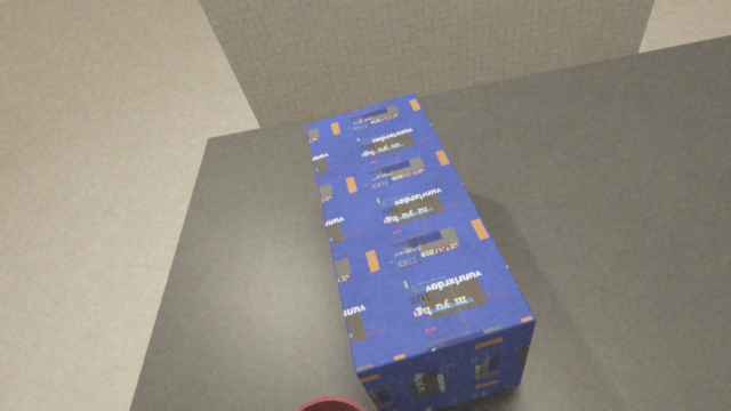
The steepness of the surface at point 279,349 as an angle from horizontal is 0 deg.
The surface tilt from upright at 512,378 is 0 deg.
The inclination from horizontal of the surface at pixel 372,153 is 0 deg.
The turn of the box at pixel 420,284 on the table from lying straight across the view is 78 deg.
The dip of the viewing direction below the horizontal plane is 48 deg.
